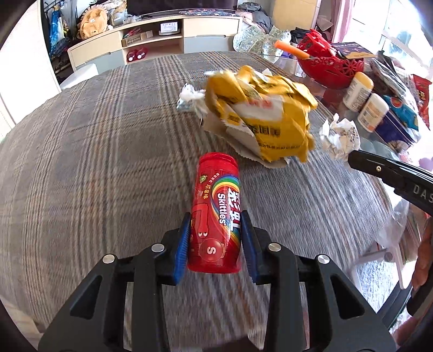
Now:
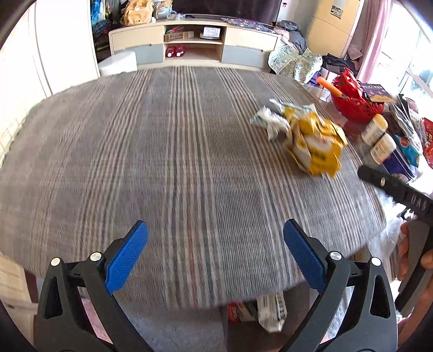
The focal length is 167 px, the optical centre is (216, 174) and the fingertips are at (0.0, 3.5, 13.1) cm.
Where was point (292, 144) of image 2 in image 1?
[221, 123]
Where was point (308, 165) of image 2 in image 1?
[258, 149]
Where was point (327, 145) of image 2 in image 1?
[274, 109]
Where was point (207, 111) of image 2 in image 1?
[128, 109]
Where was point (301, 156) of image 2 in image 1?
[241, 137]
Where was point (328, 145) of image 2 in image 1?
[277, 108]
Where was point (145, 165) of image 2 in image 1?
[60, 192]
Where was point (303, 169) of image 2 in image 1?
[252, 158]
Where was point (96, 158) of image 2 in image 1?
[30, 190]
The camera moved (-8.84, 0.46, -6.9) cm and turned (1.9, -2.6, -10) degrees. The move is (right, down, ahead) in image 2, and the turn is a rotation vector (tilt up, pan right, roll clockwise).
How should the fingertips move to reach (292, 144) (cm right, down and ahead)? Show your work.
In image 1: (221, 123)
Lens distortion: too large to triangulate
Estimated depth ≈ 21.9 cm
Right of the camera ≈ 10.8 cm
Down from the camera ≈ -4.3 cm
From the fingertips = (right, down, depth) - fingertips = (10.8, -4.3, 21.9) - (0.0, 3.5, 13.1) = (10.8, -7.8, 8.8) cm
Between the fingers? no
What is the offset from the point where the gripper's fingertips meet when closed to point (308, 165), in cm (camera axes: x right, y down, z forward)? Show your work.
In image 1: (258, 149)
Lens distortion: too large to triangulate
Estimated depth ≈ 21.8 cm
Right of the camera ≈ 13.5 cm
Down from the camera ≈ -1.4 cm
From the fingertips = (right, down, depth) - fingertips = (13.5, -1.4, 21.8) - (0.0, 3.5, 13.1) = (13.5, -4.9, 8.7) cm
Between the fingers? no
